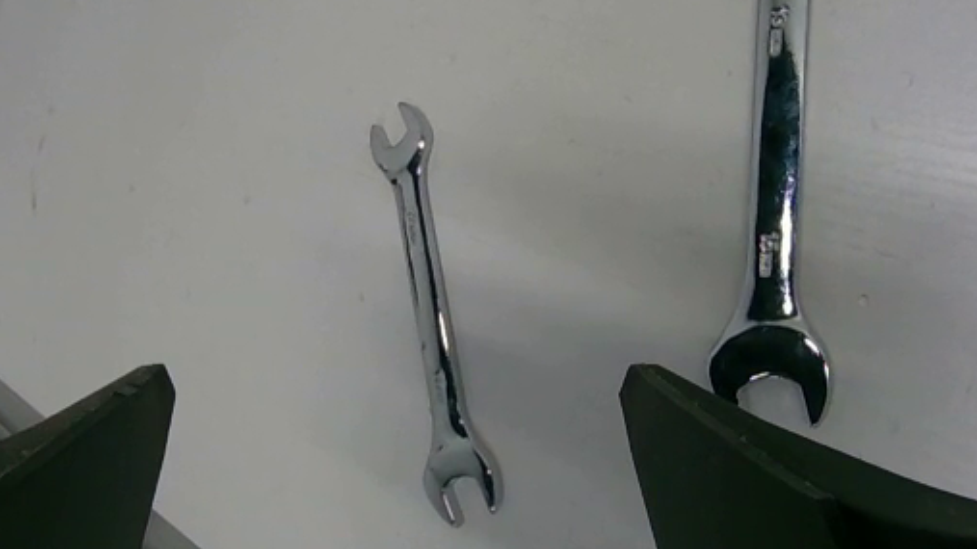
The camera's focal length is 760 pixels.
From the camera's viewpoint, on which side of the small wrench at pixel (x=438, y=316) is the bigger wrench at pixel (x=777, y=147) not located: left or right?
Left
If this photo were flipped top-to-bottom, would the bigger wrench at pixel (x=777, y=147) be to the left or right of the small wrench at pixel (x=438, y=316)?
Right
